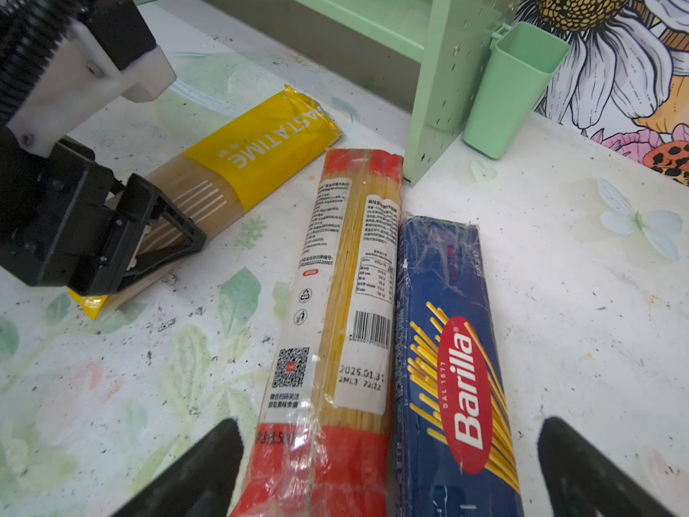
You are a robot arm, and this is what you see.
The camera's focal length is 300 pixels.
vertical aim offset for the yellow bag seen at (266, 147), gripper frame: 1.8 inches up.
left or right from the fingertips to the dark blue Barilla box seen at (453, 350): Right.
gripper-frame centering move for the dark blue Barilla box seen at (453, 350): 1.7 inches right / 1.9 inches down.
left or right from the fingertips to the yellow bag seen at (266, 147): Left.
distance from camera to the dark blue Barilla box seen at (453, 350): 7.7 inches.
